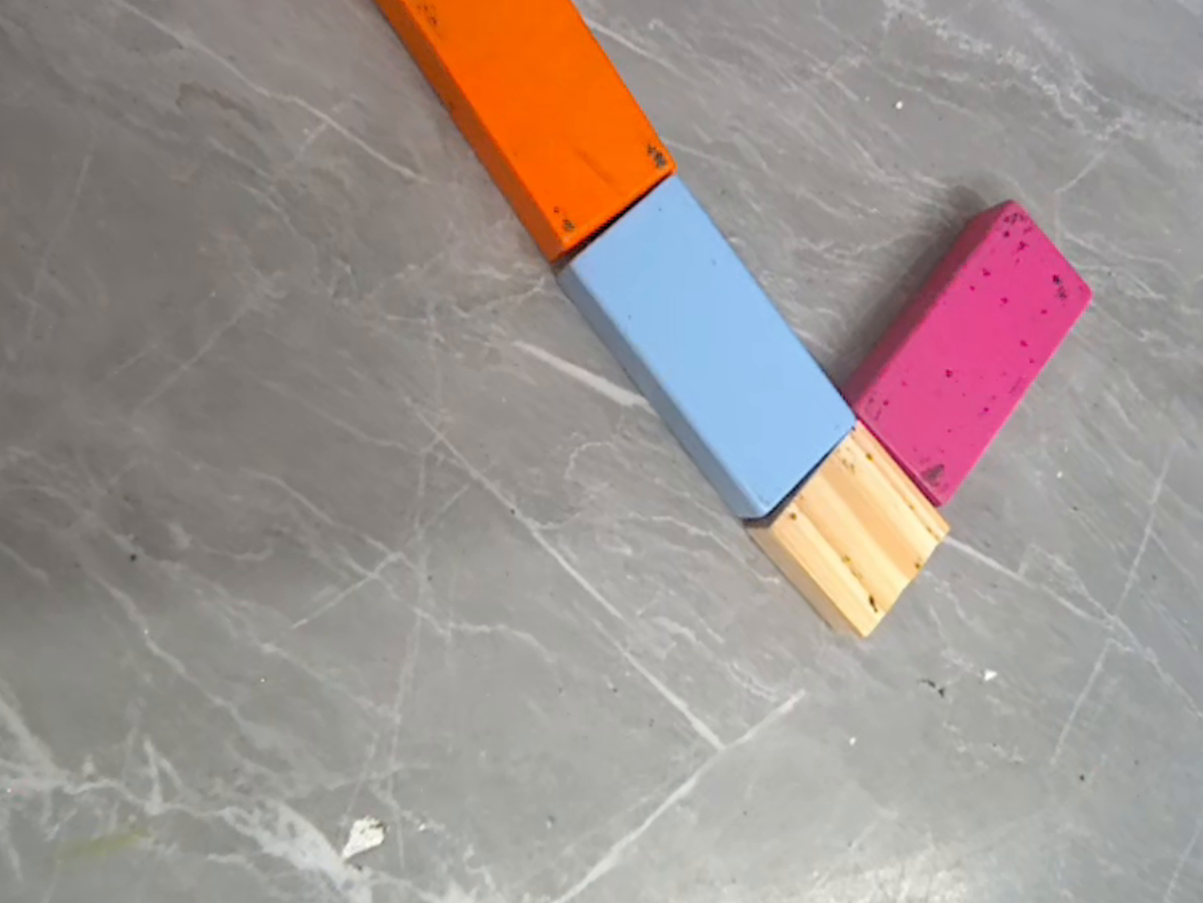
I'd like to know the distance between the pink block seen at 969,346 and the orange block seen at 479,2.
118 mm.
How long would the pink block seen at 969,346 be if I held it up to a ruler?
60 mm.
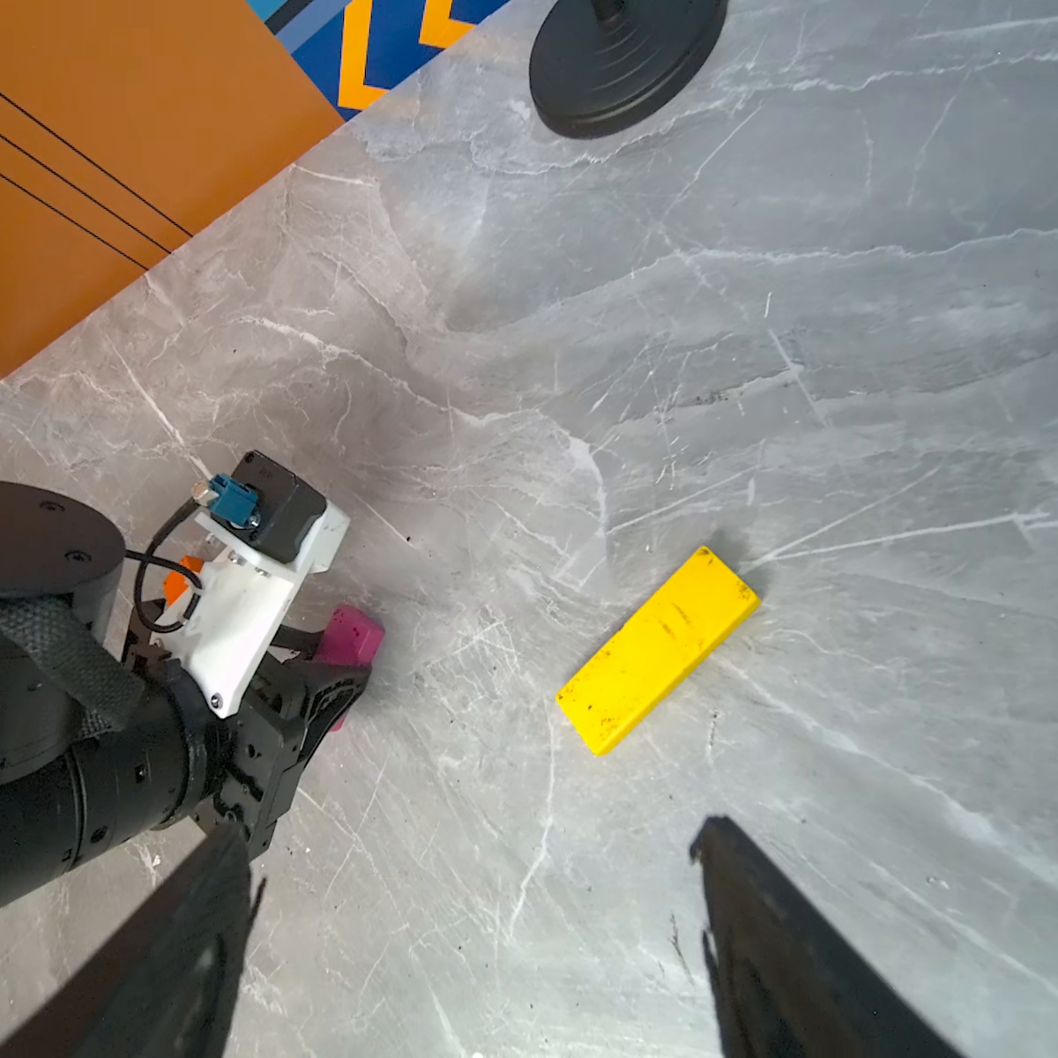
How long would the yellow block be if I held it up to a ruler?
90 mm.
